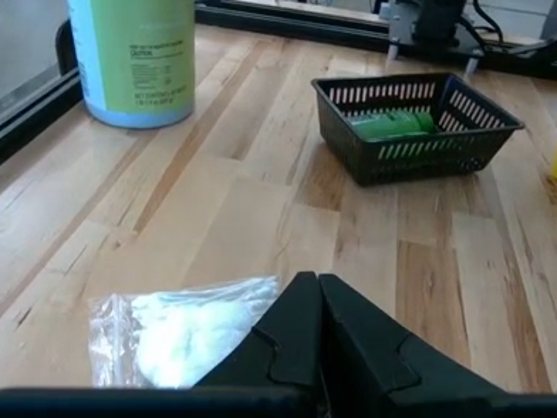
Turned upside down by a half turn, would the image show the black basket at pixel x=452, y=152 in its right half?
Options: no | yes
Answer: no
Stitching this image onto the right end of a panorama, would the black basket at pixel x=452, y=152 sit nearer the stitch line than the far edge?
Options: no | yes
Answer: no
